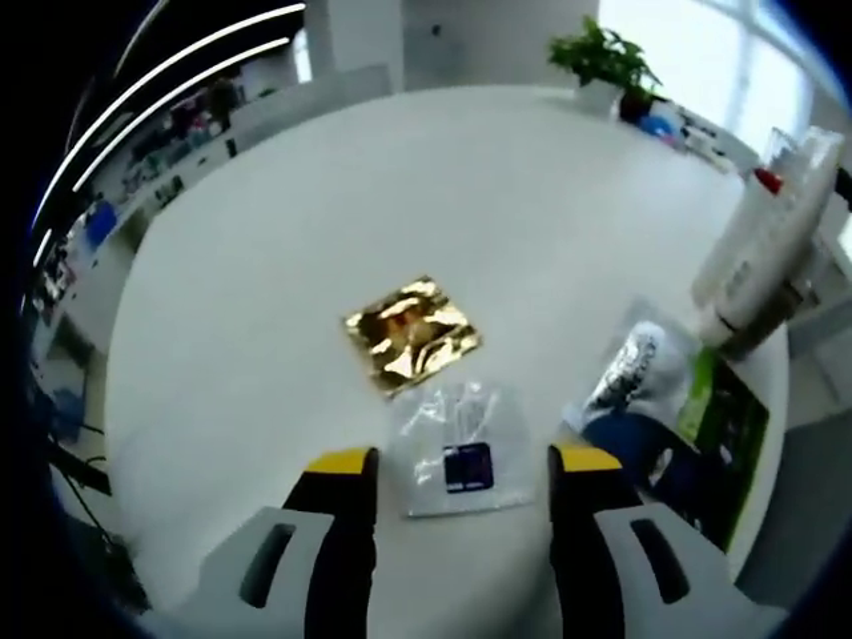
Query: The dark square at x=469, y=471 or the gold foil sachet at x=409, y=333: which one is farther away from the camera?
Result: the gold foil sachet
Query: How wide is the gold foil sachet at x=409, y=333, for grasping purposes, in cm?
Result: approx. 5.9 cm
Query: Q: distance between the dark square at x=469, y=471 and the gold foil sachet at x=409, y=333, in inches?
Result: approx. 3.2 in
